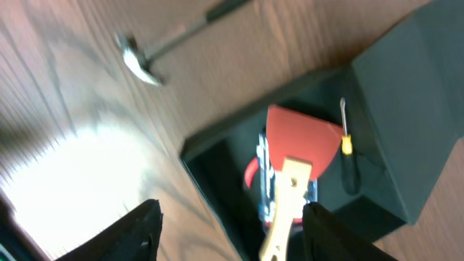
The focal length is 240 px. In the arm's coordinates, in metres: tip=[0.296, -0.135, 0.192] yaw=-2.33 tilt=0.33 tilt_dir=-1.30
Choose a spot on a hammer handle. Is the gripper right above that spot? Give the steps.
Hammer handle: pixel (220, 11)
Going straight down, the gripper lands at: (210, 144)
Gap right in the image ≈ 0.018 m
Gap up in the image ≈ 0.137 m
Image right, in the arm's axes = (cos(yaw), sin(yaw)) = (cos(-2.33), sin(-2.33)) = (-0.688, -0.725)
Image up, in the arm's axes = (-sin(yaw), cos(yaw)) = (0.725, -0.688)
Move = gap right × image right + gap up × image up = 0.018 × (-0.688, -0.725) + 0.137 × (0.725, -0.688) = (0.087, -0.107) m
New position = tip + move = (0.296, -0.135) + (0.087, -0.107) = (0.383, -0.242) m
Distance to move = √(0.087² + (-0.107)²) = 0.138 m
Lined up (within 0.02 m)? 0.138 ≥ 0.02, so no
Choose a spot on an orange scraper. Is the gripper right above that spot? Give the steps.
Orange scraper: pixel (303, 137)
Going straight down, the gripper lands at: (210, 144)
Gap right in the image ≈ 0.104 m
Gap up in the image ≈ -0.002 m
Image right, in the arm's axes = (cos(yaw), sin(yaw)) = (cos(-2.33), sin(-2.33)) = (-0.688, -0.725)
Image up, in the arm's axes = (-sin(yaw), cos(yaw)) = (0.725, -0.688)
Move = gap right × image right + gap up × image up = 0.104 × (-0.688, -0.725) + (-0.002) × (0.725, -0.688) = (-0.073, -0.074) m
New position = tip + move = (0.296, -0.135) + (-0.073, -0.074) = (0.223, -0.209) m
Distance to move = √((-0.073)² + (-0.074)²) = 0.104 m
Lined up (within 0.02 m)? 0.104 ≥ 0.02, so no
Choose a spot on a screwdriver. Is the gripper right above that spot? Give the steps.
Screwdriver: pixel (350, 171)
Going straight down, the gripper lands at: (210, 144)
Gap right in the image ≈ 0.193 m
Gap up in the image ≈ -0.060 m
Image right, in the arm's axes = (cos(yaw), sin(yaw)) = (cos(-2.33), sin(-2.33)) = (-0.688, -0.725)
Image up, in the arm's axes = (-sin(yaw), cos(yaw)) = (0.725, -0.688)
Move = gap right × image right + gap up × image up = 0.193 × (-0.688, -0.725) + (-0.060) × (0.725, -0.688) = (-0.176, -0.099) m
New position = tip + move = (0.296, -0.135) + (-0.176, -0.099) = (0.120, -0.234) m
Distance to move = √((-0.176)² + (-0.099)²) = 0.202 m
Lined up (within 0.02 m)? 0.202 ≥ 0.02, so no
